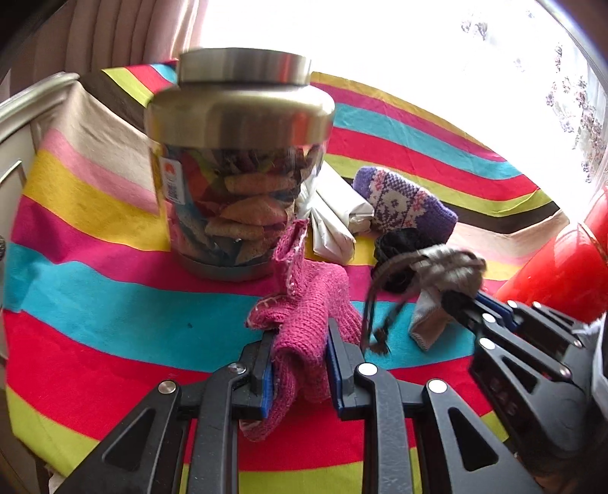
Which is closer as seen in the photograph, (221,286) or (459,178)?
(221,286)

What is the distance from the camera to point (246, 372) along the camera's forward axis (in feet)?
0.25

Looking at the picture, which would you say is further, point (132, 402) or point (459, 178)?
point (459, 178)

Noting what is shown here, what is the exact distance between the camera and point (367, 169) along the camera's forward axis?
25.2 cm

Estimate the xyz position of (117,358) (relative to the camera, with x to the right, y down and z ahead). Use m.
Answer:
(-0.126, 0.067, 0.115)

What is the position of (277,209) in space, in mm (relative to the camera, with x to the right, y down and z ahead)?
(-16, -36, 159)

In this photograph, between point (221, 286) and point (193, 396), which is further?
point (221, 286)

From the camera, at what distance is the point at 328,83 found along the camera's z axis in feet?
1.18

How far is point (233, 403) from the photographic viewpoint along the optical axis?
6.6 cm

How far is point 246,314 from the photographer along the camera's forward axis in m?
0.17

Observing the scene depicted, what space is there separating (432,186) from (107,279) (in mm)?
497

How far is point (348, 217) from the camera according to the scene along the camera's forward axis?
9.41 inches

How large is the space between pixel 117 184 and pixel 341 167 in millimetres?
311

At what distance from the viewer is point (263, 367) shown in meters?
0.08

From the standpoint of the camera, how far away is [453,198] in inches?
14.98

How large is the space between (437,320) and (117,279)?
0.27 metres

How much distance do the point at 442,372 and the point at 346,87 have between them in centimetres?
49.1

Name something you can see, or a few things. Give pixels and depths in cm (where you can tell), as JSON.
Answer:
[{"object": "beige curtain", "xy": [113, 34]}, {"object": "striped cloth", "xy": [95, 288]}, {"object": "magenta knitted mitten", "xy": [307, 304], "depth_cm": 10.7}, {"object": "brushed metal lid", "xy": [238, 117], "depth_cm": 10.2}]
